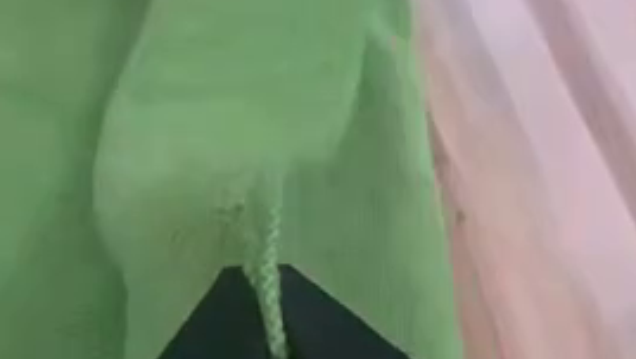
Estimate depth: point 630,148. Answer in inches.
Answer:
15.4 in
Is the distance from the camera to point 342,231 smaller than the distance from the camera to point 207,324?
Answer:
no
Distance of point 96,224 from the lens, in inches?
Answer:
8.1 in
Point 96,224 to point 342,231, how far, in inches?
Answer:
3.0 in
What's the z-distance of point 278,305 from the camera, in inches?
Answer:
3.6 in
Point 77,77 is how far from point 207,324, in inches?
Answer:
6.7 in
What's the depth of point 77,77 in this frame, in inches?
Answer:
9.2 in
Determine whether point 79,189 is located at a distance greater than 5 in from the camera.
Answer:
yes
